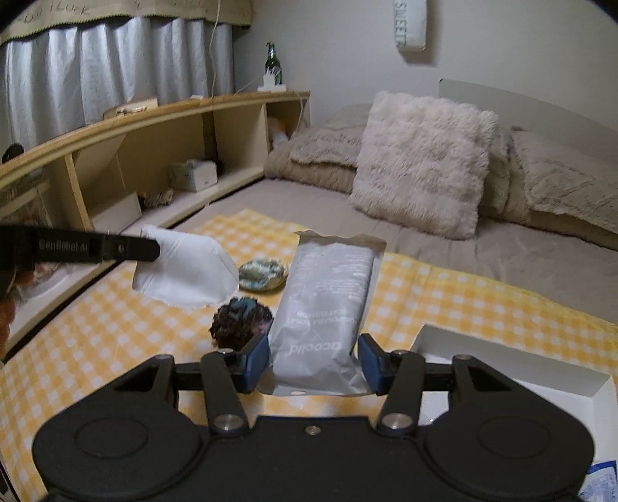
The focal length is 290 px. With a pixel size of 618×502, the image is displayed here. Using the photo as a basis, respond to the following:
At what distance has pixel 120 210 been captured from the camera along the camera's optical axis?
602 millimetres

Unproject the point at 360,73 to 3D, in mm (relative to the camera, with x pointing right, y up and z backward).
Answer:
(185, 803, -979)

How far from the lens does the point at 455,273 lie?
511 mm

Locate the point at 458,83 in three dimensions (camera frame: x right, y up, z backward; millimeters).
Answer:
(550, 708, -835)

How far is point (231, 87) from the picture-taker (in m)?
1.09

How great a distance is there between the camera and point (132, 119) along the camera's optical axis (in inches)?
18.43

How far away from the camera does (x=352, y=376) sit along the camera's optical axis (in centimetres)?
12.9

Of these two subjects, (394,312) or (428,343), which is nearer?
(428,343)

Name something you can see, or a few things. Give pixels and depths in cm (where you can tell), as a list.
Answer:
- white open box (523, 379)
- grey flat packet (328, 309): 15.0 cm
- tissue box (193, 175): 79.0 cm
- blue-green pouch (262, 274): 47.4 cm
- dark knitted scrunchie (241, 320): 37.1 cm

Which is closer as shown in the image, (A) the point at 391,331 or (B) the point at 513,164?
(A) the point at 391,331

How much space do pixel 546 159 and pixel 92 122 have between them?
4.603 feet

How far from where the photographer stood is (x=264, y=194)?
854 mm

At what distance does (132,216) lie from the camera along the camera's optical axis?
649 millimetres

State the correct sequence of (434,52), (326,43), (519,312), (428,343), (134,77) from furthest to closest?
1. (326,43)
2. (434,52)
3. (134,77)
4. (519,312)
5. (428,343)

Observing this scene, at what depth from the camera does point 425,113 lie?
62.1cm

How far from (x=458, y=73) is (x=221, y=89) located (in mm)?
990

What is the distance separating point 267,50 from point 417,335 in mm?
1298

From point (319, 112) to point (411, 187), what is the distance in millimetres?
741
